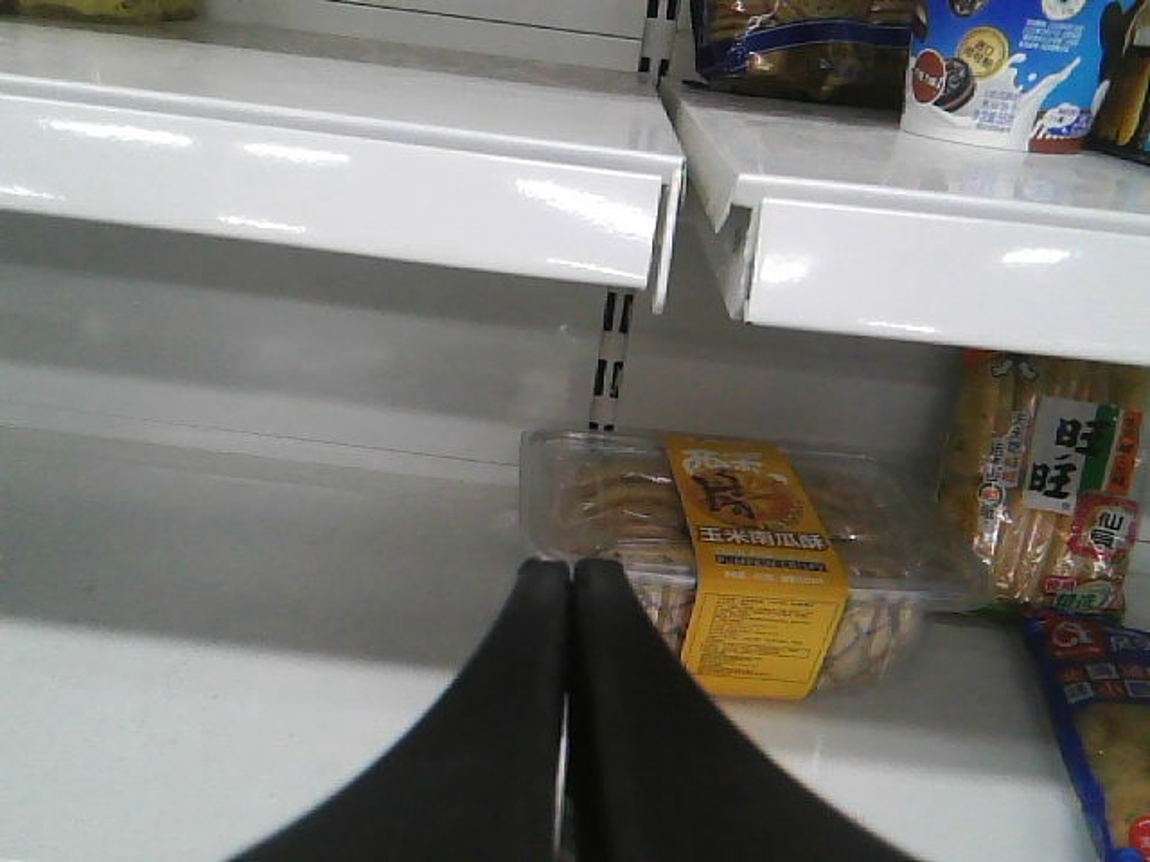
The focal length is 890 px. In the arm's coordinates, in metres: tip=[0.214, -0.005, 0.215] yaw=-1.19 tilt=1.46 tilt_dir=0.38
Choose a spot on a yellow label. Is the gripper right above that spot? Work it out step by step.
Yellow label: at (773, 575)
Going straight down, the gripper lands: below the image
Gap right in the image: about 0.115 m
Gap up in the image: about 0.246 m
Image right, in the arm's axes = (cos(yaw), sin(yaw)) = (cos(-1.19), sin(-1.19)) = (0.372, -0.928)
Image up, in the arm's axes = (-sin(yaw), cos(yaw)) = (0.928, 0.372)
Move = gap right * image right + gap up * image up = 0.115 * (0.372, -0.928) + 0.246 * (0.928, 0.372) = (0.271, -0.015) m
Goal = tip + move = (0.214, -0.005) + (0.271, -0.015) = (0.485, -0.020) m
Distance to move = sqrt(0.271^2 + (-0.015)^2) = 0.271 m
Lined up (within 0.02 m)? 0.271 >= 0.02, so no
